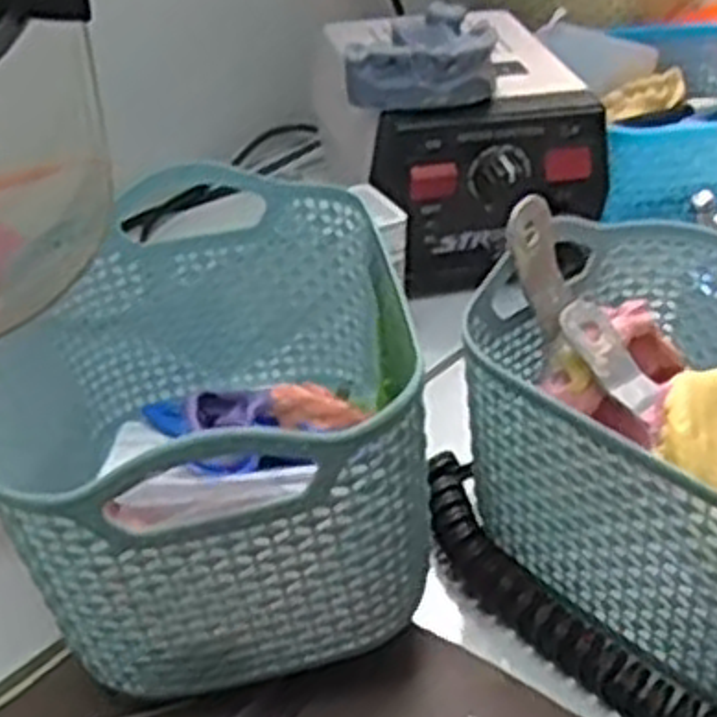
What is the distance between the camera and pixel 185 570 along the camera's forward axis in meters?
0.30

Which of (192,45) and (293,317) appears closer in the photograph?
(293,317)

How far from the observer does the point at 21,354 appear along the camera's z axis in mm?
364

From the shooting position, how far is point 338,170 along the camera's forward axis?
60.6 centimetres

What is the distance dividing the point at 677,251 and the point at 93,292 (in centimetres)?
20.4

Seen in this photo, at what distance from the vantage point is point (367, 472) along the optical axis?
300 millimetres

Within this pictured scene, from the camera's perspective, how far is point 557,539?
13.90 inches

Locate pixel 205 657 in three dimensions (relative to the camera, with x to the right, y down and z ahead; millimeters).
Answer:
(-40, 79, 318)

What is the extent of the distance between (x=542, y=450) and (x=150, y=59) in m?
0.44

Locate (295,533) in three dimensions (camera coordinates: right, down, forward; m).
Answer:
(-0.016, 0.044, 0.302)

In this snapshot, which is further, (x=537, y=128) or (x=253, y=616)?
(x=537, y=128)

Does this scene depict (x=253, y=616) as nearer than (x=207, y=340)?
Yes

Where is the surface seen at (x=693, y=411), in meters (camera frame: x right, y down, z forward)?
(0.096, 0.015, 0.337)

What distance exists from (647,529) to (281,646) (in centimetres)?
10.4

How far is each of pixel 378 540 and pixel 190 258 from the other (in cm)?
16.1

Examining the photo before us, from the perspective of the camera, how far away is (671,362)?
1.327ft

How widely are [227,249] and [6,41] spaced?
99 mm

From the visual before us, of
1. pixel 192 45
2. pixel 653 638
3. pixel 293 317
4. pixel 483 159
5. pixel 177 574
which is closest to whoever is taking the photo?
pixel 177 574

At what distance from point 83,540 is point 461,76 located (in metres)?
0.27

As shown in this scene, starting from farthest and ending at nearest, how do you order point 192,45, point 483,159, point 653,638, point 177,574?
point 192,45 > point 483,159 > point 653,638 > point 177,574

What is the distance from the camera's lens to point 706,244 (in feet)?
1.33

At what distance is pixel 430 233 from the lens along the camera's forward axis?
51.2 centimetres

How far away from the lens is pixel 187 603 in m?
0.31
